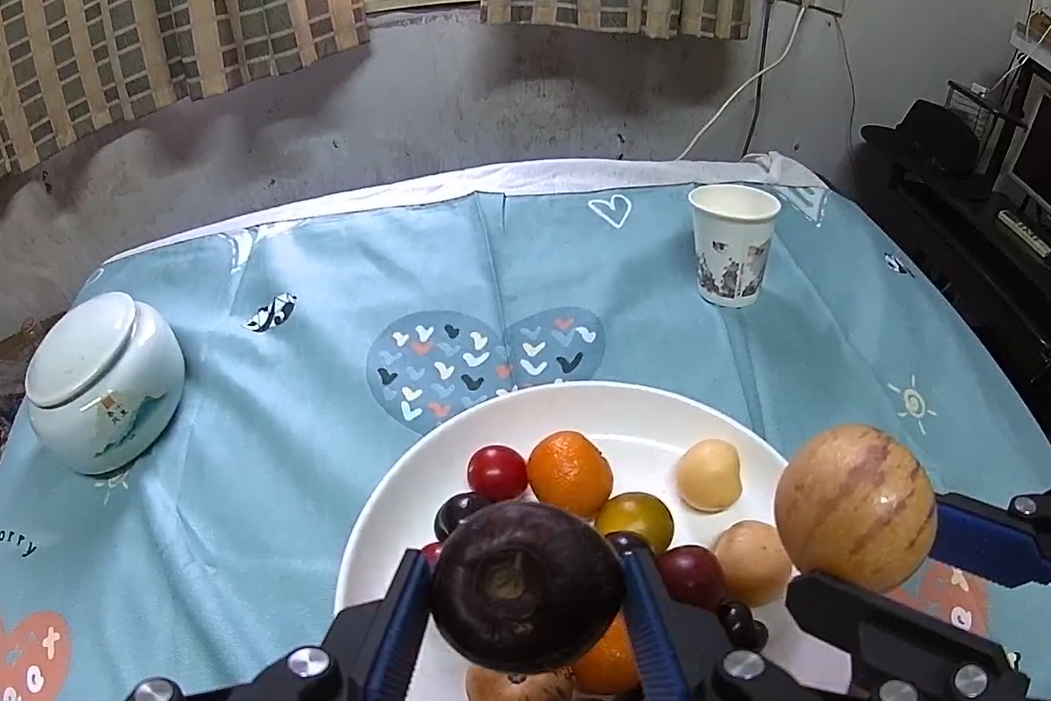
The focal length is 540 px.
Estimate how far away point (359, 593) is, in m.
0.237
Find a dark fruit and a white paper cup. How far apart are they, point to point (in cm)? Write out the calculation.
Dark fruit: at (525, 586), depth ≈ 11.0 cm
White paper cup: at (734, 218), depth ≈ 33.8 cm
Difference in the image plane ≈ 23.2 cm
Depth difference = 33.8 − 11.0 = 22.8 cm
Straight-line distance = √(difference in the image plane² + depth difference²) = √(23.2² + 22.8²) = 32.5 cm
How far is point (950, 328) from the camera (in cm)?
36.7
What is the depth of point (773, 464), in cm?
27.7
